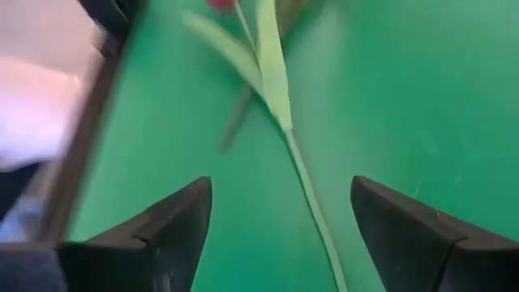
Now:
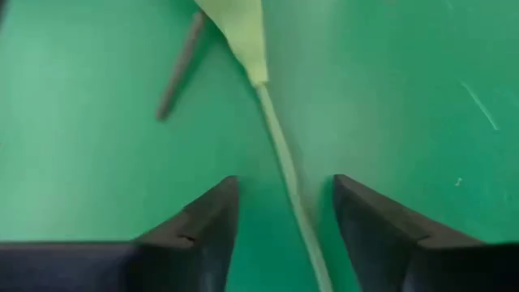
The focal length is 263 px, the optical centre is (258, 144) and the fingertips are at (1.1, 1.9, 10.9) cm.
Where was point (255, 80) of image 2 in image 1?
[286, 130]
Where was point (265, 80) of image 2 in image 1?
[291, 128]
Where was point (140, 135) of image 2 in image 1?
[208, 165]
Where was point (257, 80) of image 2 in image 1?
[285, 128]
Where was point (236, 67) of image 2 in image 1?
[270, 119]
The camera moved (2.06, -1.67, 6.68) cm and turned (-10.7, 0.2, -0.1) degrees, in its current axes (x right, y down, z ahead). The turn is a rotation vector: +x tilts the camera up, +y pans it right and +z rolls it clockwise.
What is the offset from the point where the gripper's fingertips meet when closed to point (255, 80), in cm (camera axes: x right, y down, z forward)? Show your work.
Match in image 1: (286, 130)
Lens distortion: small
With the camera's turn undone = (286, 130) rotated by (10.7, -0.2, 0.1) degrees = (286, 80)
Parallax in x = 286 − 255 = 31 px
Pixels from centre = 286 − 258 = 28 px
Depth = (focal length × move right − pixels from centre × move ahead) ÷ parallax = (263 × 2.06 − 28 × 6.68) ÷ 31 = (541.78 − 187.04) ÷ 31 = 354.74 ÷ 31 = 11.4 cm
Right of the camera = (x − centre x) × depth ÷ focal length = (255 − 258) × 11.4 ÷ 263 = -0.1 cm
Down from the camera = (y − centre y) × depth ÷ focal length = (80 − 144) × 11.4 ÷ 263 = -2.8 cm
From the fingertips = (right, down, depth) − fingertips = (-0.1, -2.8, 11.4) − (1.1, 1.9, 10.9) = (-1.2, -4.7, 0.5) cm
Between the fingers? no
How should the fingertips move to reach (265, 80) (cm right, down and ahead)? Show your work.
Match in image 1: (291, 128)
Lens distortion: small
With the camera's turn undone = (291, 128) rotated by (10.7, -0.2, 0.1) degrees = (291, 78)
Parallax in x = 291 − 265 = 26 px
Pixels from centre = 291 − 258 = 33 px
Depth = (focal length × move right − pixels from centre × move ahead) ÷ parallax = (263 × 2.06 − 33 × 6.68) ÷ 26 = (541.78 − 220.44) ÷ 26 = 321.34 ÷ 26 = 12.4 cm
Right of the camera = (x − centre x) × depth ÷ focal length = (265 − 258) × 12.4 ÷ 263 = 0.3 cm
Down from the camera = (y − centre y) × depth ÷ focal length = (80 − 144) × 12.4 ÷ 263 = -3.0 cm
From the fingertips = (right, down, depth) − fingertips = (0.3, -3.0, 12.4) − (1.1, 1.9, 10.9) = (-0.8, -4.9, 1.5) cm
Between the fingers? no
